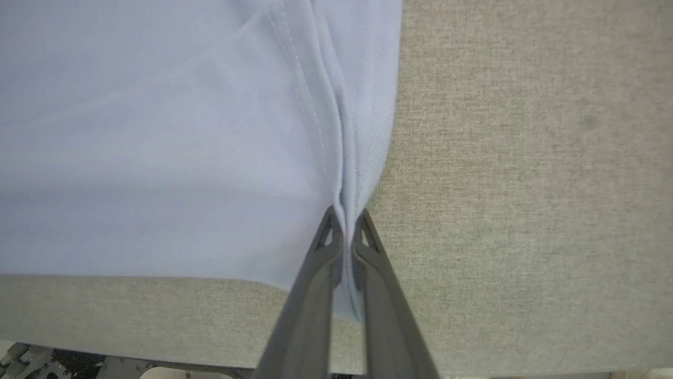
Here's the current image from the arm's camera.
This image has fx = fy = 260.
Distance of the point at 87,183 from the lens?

4.7 inches.

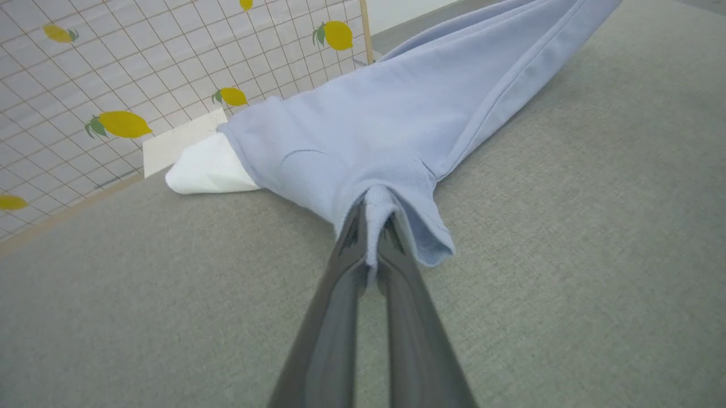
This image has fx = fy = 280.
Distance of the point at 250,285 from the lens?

7.4 inches.

